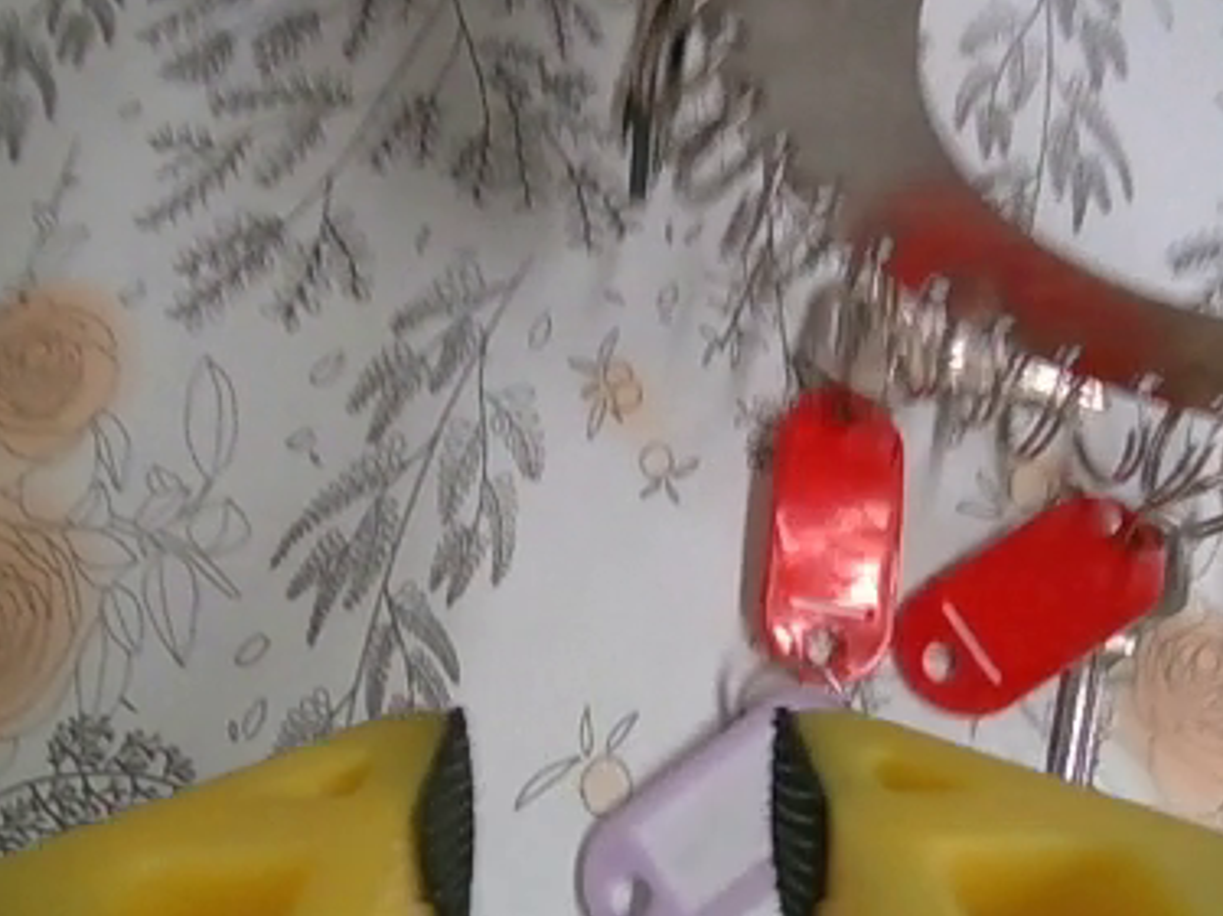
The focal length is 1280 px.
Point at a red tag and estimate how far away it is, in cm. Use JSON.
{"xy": [1028, 604], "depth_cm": 20.5}
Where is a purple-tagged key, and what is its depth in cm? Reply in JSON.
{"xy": [673, 871], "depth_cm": 18.8}
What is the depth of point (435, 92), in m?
0.24
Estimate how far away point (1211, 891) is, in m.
0.07
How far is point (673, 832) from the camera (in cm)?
19.0
